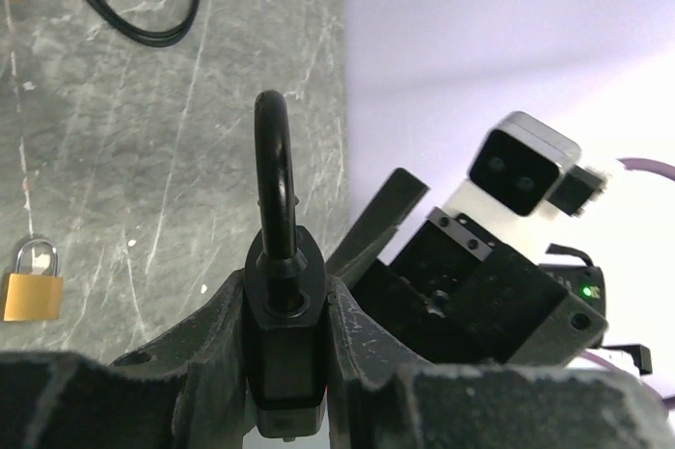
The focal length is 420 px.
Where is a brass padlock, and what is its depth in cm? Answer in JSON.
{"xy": [30, 293], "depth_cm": 28.0}
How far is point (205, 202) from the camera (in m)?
0.45
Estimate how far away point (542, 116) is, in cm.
70.4
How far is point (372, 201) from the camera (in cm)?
22.9
